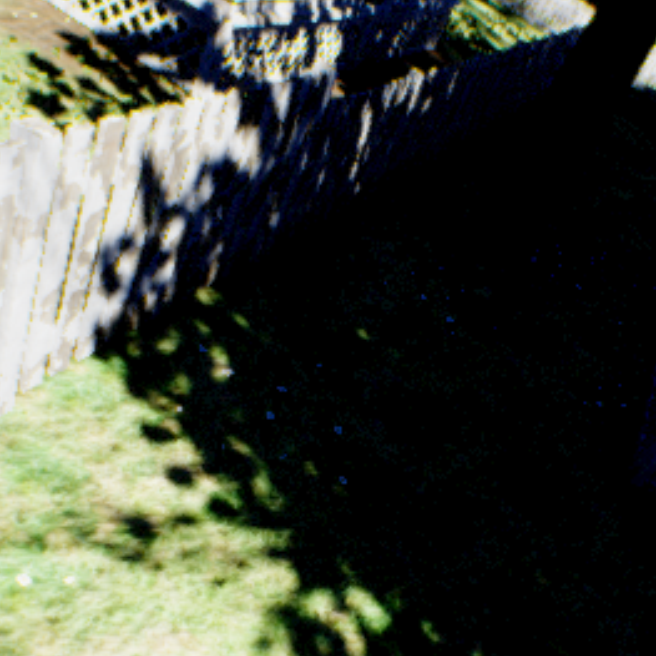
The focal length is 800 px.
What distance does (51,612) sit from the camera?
14.1 feet

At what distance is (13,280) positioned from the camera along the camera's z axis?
15.9 ft

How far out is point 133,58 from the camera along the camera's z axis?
38.4ft

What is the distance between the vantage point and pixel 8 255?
4646mm

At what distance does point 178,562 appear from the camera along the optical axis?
4940 millimetres

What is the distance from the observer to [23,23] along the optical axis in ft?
36.2

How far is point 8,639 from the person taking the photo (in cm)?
406
